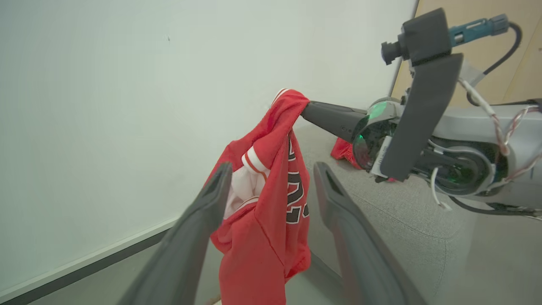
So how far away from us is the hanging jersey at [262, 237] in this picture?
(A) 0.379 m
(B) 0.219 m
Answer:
(B)
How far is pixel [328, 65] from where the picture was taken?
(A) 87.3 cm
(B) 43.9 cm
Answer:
(A)
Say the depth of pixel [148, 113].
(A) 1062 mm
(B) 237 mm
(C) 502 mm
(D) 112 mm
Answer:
(C)
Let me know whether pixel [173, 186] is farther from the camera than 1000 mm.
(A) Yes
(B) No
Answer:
(B)
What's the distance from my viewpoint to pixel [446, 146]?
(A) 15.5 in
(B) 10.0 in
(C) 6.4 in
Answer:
(C)
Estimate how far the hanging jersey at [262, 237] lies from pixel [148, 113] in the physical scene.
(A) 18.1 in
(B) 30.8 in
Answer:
(A)
